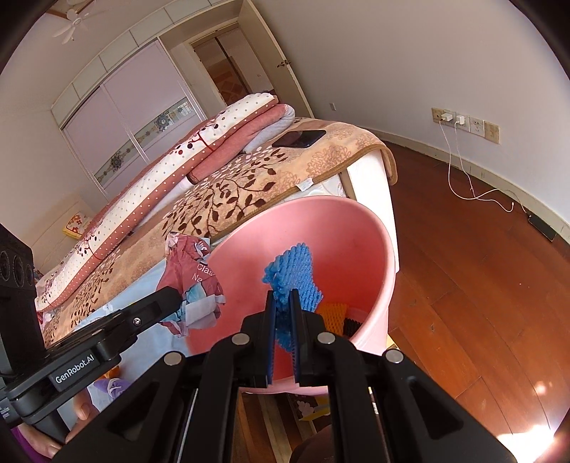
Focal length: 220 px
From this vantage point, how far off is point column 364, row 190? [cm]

47.1

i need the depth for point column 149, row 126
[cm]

196.6

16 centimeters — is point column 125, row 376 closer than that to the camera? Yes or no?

no

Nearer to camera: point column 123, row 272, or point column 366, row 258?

point column 366, row 258

